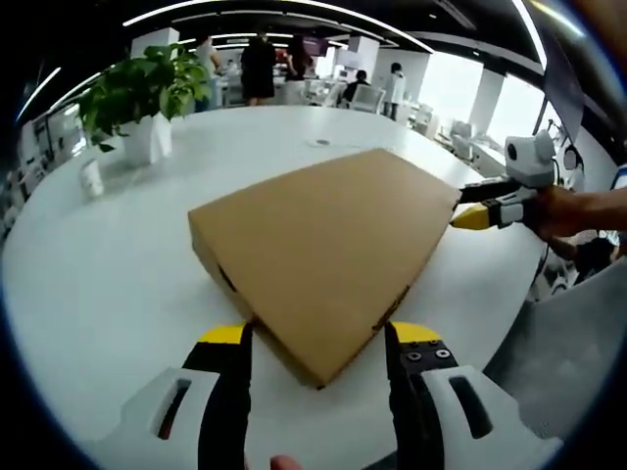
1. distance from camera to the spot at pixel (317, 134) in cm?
Looks like 58.3 cm.
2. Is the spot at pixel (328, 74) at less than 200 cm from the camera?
No
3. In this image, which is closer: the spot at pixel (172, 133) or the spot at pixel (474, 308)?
Going with the spot at pixel (474, 308).
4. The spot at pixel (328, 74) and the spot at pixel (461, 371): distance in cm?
Roughly 460.7 cm in a straight line.
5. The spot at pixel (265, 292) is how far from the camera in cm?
Roughly 10.6 cm.
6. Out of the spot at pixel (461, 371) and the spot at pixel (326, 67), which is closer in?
The spot at pixel (461, 371) is in front.
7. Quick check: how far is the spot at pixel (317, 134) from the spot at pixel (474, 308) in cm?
Approximately 59.2 cm.
